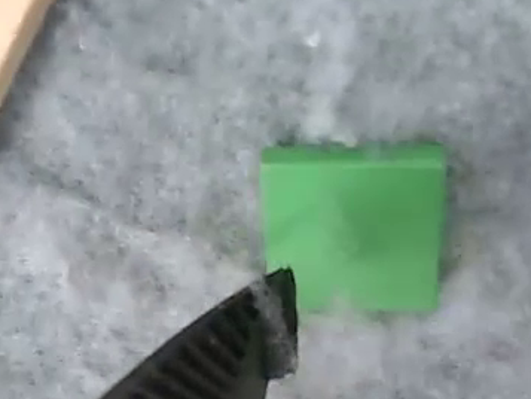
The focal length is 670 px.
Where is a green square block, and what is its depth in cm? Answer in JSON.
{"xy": [353, 218], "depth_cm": 13.5}
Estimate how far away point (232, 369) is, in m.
0.10
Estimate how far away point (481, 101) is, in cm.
12.8
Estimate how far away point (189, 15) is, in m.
0.12
